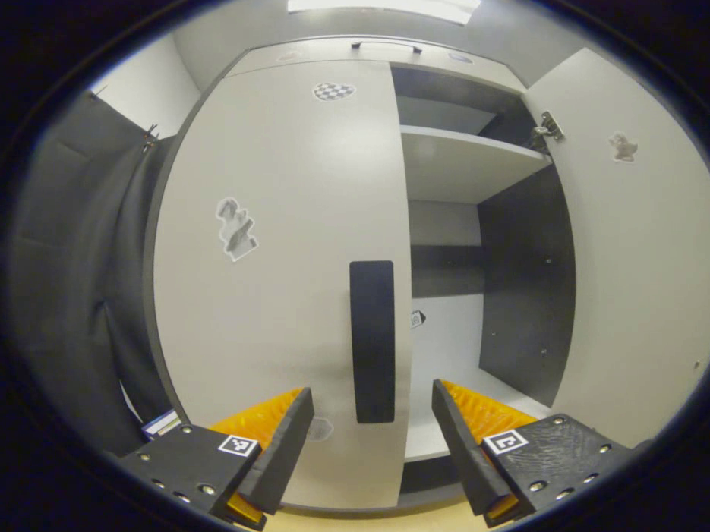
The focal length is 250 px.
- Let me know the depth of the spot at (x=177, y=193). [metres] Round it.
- It's roughly 0.20 m from the lens.
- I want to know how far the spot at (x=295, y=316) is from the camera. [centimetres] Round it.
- 20 cm or so.
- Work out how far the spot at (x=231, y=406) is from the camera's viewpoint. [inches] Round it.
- Estimated at 8 in.
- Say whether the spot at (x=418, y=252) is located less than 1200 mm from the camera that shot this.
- yes
